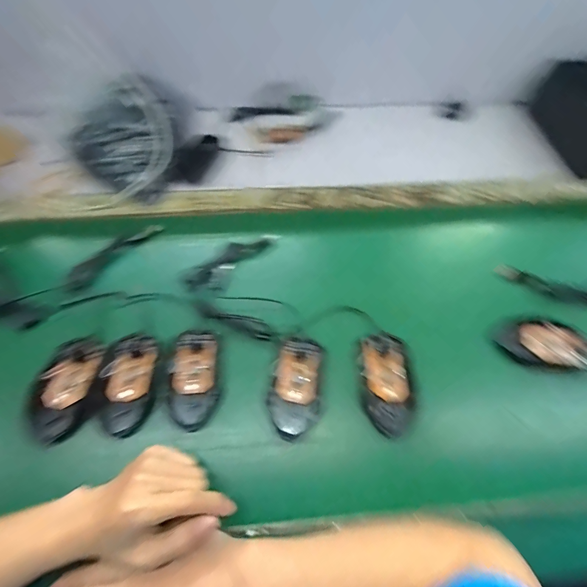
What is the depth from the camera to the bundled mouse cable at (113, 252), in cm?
44.9
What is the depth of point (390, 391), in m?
0.355
